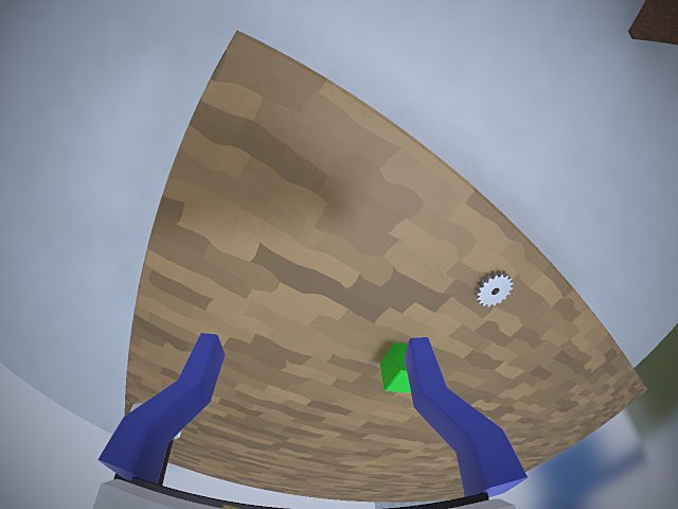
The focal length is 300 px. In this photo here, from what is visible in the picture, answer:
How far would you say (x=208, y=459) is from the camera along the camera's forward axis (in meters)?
0.487

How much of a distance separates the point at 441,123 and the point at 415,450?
1042mm

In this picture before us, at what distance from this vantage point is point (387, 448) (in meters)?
0.437

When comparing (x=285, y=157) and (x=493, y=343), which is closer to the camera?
(x=285, y=157)

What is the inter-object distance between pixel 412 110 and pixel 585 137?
879 millimetres

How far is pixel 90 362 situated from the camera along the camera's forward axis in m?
1.841

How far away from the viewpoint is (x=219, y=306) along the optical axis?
0.247 m

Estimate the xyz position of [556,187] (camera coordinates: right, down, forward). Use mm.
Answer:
(1028, -318, 1160)

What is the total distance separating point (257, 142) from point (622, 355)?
647 mm

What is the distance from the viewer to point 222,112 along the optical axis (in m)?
0.162

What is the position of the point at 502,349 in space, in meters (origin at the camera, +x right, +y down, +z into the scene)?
(0.185, 0.107, 0.298)

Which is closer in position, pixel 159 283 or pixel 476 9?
pixel 159 283

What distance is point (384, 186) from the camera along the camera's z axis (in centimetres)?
19.3

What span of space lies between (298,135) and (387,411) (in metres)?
0.344

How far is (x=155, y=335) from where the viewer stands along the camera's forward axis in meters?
0.269

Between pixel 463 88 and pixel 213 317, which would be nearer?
pixel 213 317

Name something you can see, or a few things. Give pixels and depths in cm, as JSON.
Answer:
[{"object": "gear", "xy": [493, 287], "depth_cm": 23.6}, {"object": "cube", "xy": [395, 369], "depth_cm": 25.7}]

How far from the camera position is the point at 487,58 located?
2.869ft
